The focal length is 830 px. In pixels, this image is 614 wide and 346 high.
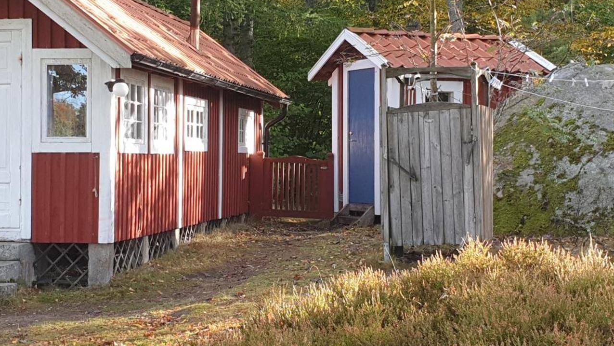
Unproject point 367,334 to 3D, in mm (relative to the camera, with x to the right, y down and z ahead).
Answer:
(367, 983, 5171)

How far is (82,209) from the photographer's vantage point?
377 inches

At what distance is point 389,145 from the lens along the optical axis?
29.1ft

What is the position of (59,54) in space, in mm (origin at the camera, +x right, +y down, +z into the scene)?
(-2911, -1386, 9534)

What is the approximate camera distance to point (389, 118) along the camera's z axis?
8.89m

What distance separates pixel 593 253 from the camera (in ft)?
21.4

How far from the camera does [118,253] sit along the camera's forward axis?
33.3ft

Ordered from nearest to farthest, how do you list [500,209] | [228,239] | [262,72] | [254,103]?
[500,209] → [228,239] → [254,103] → [262,72]

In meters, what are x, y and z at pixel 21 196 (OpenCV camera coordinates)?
(-3.38, 0.28, 9.63)

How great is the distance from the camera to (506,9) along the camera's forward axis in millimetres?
17201

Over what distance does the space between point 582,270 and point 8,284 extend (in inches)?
240

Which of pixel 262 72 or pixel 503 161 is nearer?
pixel 503 161

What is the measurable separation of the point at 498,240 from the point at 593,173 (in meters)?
1.53

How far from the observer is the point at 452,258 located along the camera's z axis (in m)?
8.30

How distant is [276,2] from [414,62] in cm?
1089

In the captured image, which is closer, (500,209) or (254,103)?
(500,209)

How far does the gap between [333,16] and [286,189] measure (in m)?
8.77

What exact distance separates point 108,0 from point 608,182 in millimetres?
7170

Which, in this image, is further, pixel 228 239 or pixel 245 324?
pixel 228 239

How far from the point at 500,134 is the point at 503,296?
699 cm

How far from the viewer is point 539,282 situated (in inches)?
222

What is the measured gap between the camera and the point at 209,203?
13.7m

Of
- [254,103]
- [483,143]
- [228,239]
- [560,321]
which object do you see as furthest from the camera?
[254,103]
